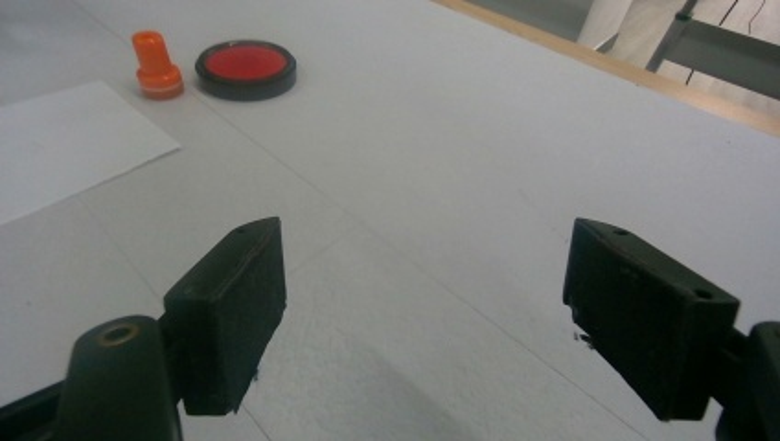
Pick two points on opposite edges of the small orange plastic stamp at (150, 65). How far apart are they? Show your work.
Physical size ≈ 2.0 cm
Endpoints: (138, 70), (170, 59)
Apparent size = sqrt((170 - 138)^2 + (70 - 59)^2) = 34 px
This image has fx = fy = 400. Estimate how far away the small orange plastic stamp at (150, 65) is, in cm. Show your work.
Distance = focal length * physical size / apparent size = 400 * 2.0 / 34 = 23.5 cm
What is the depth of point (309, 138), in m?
0.248
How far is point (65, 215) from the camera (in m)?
0.187
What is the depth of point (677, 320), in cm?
6.6
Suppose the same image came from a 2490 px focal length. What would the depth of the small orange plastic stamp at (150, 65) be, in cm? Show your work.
Distance = focal length * physical size / apparent size = 2490 * 2.0 / 34 = 146.5 cm
